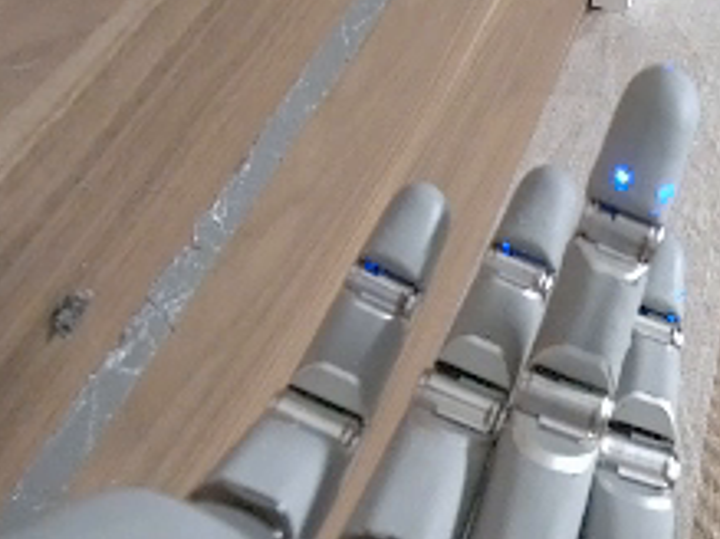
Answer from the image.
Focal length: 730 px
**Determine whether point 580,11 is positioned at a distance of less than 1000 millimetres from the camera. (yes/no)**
Yes

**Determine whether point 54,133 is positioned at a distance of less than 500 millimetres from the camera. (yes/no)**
Yes

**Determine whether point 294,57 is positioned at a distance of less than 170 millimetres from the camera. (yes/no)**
No

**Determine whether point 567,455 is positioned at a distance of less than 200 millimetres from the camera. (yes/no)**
Yes

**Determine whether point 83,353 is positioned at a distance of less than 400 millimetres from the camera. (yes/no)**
Yes

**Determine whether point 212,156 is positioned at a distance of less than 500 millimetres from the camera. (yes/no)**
Yes

